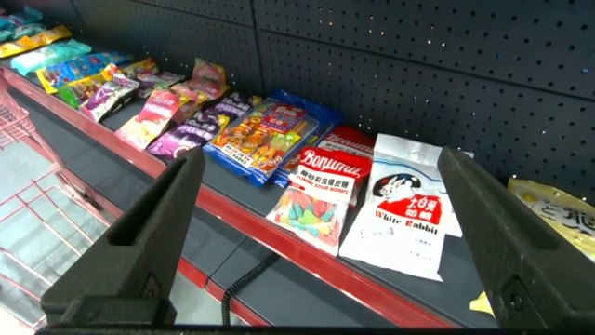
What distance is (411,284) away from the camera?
0.405 meters

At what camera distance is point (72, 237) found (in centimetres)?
110.9

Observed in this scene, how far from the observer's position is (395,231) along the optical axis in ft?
1.403

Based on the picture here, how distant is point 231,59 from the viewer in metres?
0.752

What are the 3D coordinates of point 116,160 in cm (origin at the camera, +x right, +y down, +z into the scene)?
(-70.8, -2.9, 119.7)

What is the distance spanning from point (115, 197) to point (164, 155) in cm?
63.8

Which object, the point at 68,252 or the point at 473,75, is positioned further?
the point at 68,252

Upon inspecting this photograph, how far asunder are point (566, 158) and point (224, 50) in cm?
70.7

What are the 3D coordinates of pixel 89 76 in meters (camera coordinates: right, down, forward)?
(-0.594, -0.262, 0.871)

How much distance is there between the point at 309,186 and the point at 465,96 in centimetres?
29.2

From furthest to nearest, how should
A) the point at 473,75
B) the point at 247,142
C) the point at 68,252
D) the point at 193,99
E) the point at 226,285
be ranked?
the point at 68,252
the point at 226,285
the point at 193,99
the point at 247,142
the point at 473,75

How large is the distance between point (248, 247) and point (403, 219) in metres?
0.598

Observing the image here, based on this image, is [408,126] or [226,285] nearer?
[408,126]

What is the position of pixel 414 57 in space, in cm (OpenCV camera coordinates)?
(19.2, -18.2, 50.0)

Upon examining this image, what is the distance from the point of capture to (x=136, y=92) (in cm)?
77.1

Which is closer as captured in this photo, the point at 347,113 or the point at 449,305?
the point at 449,305

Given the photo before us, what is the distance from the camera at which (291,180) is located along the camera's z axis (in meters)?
0.537

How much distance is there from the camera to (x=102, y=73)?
86.3cm

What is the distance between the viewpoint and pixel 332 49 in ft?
1.891

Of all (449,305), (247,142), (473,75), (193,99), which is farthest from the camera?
(193,99)

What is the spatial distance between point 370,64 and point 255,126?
0.811 ft

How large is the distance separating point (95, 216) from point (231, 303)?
662 millimetres

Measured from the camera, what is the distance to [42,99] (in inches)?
33.68
